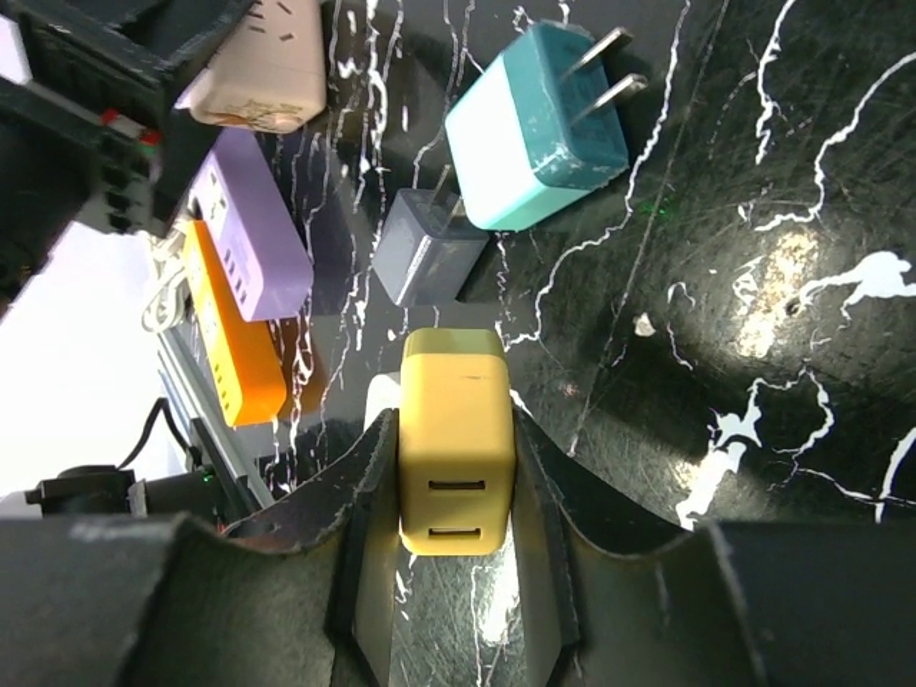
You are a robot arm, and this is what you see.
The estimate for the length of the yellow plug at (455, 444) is 2.2 inches.
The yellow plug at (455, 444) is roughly 1.0 inches across.
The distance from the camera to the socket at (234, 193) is 12.8 inches.
